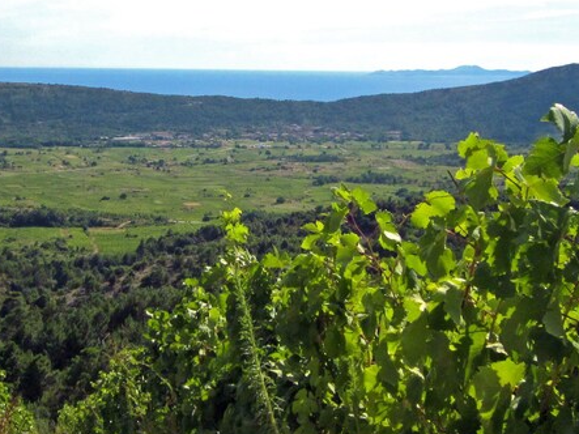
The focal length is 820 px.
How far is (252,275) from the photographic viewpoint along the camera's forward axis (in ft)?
18.3

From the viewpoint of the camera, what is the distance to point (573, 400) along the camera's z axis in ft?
8.67

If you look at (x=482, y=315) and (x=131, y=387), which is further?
(x=131, y=387)

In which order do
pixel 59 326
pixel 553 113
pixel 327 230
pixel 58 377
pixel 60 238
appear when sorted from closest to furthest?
pixel 553 113, pixel 327 230, pixel 58 377, pixel 59 326, pixel 60 238

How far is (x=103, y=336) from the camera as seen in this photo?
1228 inches

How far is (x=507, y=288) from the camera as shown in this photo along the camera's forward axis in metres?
2.60

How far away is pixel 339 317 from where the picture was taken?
4.22m

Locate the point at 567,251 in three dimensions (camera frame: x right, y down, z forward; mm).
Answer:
(885, 112, 2661)

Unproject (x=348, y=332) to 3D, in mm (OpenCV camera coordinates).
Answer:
(292, 582, 4119)

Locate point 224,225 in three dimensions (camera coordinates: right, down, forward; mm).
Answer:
(-440, 58, 5441)

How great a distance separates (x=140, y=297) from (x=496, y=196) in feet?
116

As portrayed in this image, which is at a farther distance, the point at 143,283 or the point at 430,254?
the point at 143,283

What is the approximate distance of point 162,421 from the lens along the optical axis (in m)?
7.40

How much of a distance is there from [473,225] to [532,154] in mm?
372

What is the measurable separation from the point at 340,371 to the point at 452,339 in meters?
1.39

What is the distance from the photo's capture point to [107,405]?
11332 millimetres

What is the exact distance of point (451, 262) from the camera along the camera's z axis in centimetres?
290

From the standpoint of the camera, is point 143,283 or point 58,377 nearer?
point 58,377

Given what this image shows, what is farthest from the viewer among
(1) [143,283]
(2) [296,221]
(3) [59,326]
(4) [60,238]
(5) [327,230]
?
(4) [60,238]

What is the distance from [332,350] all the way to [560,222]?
6.31ft

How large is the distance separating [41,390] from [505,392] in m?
27.8

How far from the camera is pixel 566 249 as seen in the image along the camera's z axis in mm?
2653

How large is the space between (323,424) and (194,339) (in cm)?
285
